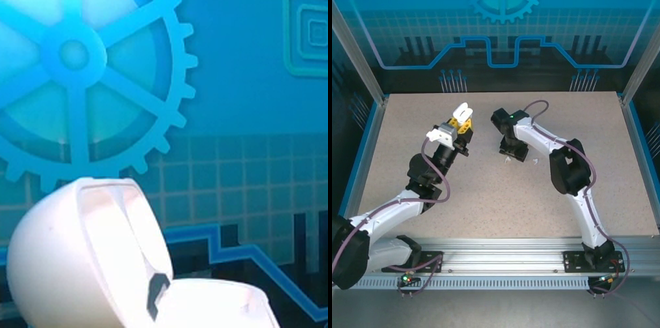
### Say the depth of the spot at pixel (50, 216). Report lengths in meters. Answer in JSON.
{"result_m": 0.068}

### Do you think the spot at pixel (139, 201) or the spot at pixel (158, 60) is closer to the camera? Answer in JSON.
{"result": "spot at pixel (139, 201)"}

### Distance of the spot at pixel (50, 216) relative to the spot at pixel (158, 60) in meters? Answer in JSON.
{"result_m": 0.537}

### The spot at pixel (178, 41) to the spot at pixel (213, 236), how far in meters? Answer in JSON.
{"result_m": 0.236}

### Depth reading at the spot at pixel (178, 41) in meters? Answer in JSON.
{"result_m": 0.600}

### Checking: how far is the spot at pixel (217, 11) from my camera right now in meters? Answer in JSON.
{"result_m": 0.620}

